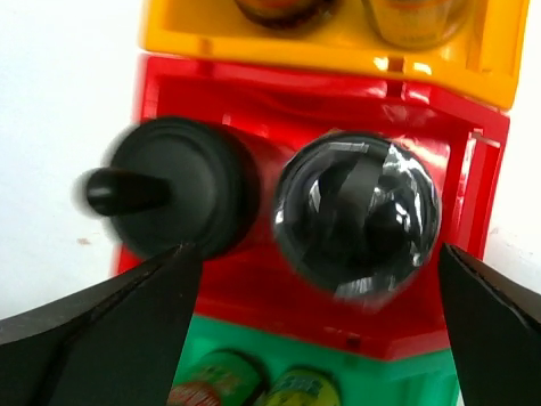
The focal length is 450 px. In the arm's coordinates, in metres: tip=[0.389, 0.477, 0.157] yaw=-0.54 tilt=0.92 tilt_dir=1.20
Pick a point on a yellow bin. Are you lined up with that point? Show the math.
Yellow bin: at (194, 19)
Where the gripper would land, going straight down: (323, 252)
Offset right in the image ≈ -0.082 m
Offset up in the image ≈ 0.110 m
Image right, in the arm's axes = (cos(yaw), sin(yaw)) = (cos(-0.54), sin(-0.54)) = (0.858, -0.514)
Image up, in the arm's axes = (-sin(yaw), cos(yaw)) = (0.514, 0.858)
Move = offset right × image right + offset up × image up = -0.082 × (0.858, -0.514) + 0.110 × (0.514, 0.858) = (-0.014, 0.137) m
Target = tip + move = (0.389, 0.477) + (-0.014, 0.137) = (0.375, 0.614) m
Distance to move = √((-0.014)² + 0.137²) = 0.138 m
Lined up (within 0.02 m)? 0.138 ≥ 0.02, so no
